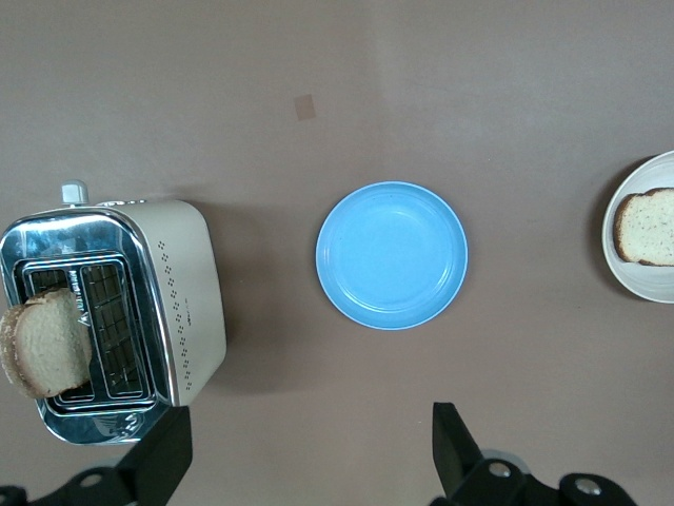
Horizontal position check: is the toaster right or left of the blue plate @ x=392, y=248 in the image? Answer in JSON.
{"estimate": "left"}
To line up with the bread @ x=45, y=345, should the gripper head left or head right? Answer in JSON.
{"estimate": "left"}
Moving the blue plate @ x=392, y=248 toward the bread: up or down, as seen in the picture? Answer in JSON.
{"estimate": "down"}
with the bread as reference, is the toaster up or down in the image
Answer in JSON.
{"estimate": "up"}
